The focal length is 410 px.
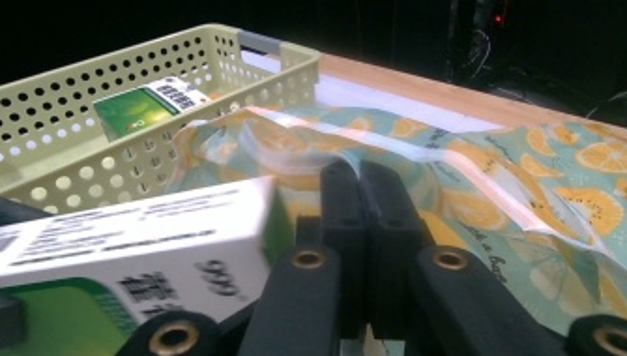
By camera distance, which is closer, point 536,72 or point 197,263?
point 197,263

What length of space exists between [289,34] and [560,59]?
1095 mm

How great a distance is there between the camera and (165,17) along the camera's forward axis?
41.66 inches

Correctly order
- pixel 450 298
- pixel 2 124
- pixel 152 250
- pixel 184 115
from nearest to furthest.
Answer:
pixel 450 298 → pixel 152 250 → pixel 184 115 → pixel 2 124

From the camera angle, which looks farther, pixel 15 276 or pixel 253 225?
pixel 15 276

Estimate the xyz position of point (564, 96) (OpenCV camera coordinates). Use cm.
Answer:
(103.2, -33.5, 164.5)

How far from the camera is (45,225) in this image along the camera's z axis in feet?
0.490

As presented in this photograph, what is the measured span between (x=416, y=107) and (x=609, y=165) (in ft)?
0.690

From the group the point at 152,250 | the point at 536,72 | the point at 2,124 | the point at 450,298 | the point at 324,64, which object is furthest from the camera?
the point at 536,72

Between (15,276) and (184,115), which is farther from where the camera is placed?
(184,115)

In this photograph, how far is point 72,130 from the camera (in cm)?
43.6

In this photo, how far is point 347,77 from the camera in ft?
1.847

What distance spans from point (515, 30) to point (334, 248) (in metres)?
2.040

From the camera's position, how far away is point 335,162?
0.123 meters

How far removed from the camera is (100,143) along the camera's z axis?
44.7 cm

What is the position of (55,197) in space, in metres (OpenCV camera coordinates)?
(-0.167, 0.013, 0.265)

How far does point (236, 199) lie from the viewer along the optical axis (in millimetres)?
126

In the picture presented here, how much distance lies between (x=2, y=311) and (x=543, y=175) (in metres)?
0.324

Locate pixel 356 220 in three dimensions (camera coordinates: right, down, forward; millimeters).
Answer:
(9, 9, 83)

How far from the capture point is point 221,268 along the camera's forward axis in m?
0.109

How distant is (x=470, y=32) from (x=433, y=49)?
0.327 m

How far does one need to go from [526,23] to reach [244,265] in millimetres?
1986

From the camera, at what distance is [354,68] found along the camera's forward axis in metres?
0.599
